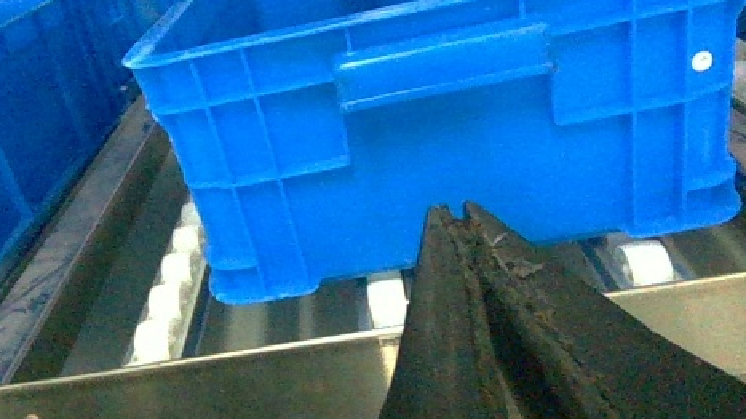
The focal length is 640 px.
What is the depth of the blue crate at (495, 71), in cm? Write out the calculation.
True size: about 29.0 cm
Endpoints: (164, 127), (734, 31)
Size in the image = sqrt((734 - 164)^2 + (127 - 31)^2) = 578 px
Distance from the camera = focal length * true size / size in the image = 640 * 29.0 / 578 = 32.1 cm
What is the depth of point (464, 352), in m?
0.07
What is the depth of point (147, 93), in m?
0.33
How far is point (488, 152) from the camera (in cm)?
34.6
